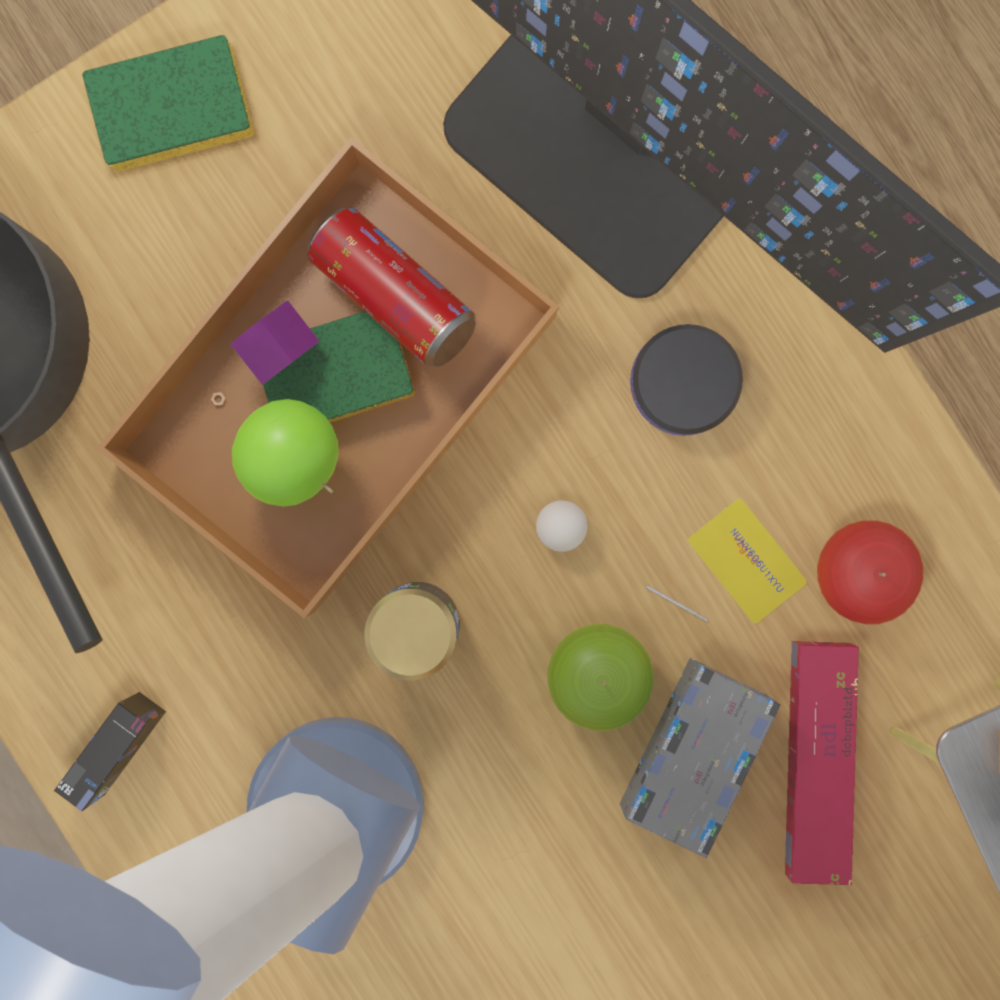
> Estimate the distance between the camera and the can at pixel 412,631.
123 centimeters
> Compute the depth of the ball at pixel 561,526 in camera coordinates.
131 centimeters
> Has the sponge at pixel 346,370 got more than 70 centimeters of space between it and the camera? Return a boolean.
True
> What distance is the point at 678,69 from the camera at?
103 centimeters
> How far does the point at 216,37 lie from the point of view of this shot?
132 centimeters
> Find the depth of the point at 418,830.
132 centimeters
